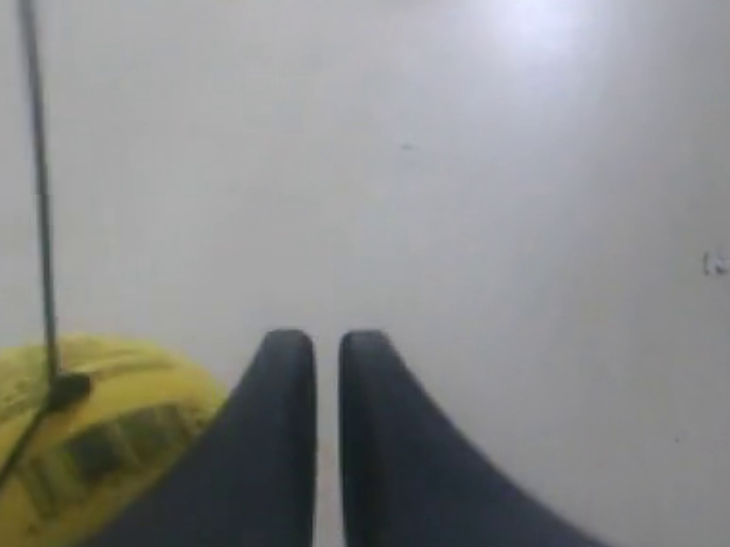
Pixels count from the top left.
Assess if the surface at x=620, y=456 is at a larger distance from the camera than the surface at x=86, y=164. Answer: no
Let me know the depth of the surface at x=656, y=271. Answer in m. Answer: 0.335
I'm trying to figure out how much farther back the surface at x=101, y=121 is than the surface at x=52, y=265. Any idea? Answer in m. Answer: 0.061
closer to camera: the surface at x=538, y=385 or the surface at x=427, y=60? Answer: surface at x=538, y=385
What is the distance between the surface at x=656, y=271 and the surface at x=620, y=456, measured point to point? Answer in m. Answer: 0.079
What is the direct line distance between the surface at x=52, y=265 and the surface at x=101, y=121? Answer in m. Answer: 0.087
